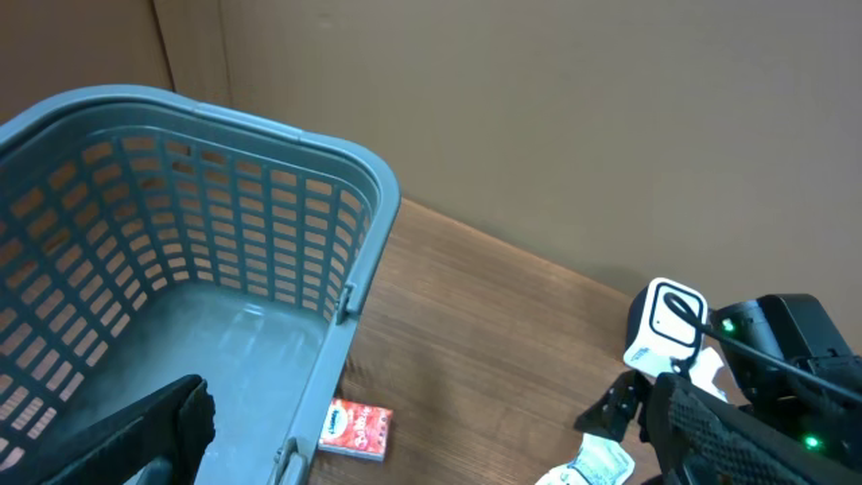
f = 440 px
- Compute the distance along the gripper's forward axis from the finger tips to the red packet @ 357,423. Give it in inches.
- 10.7 inches
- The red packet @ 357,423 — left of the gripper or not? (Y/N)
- Y
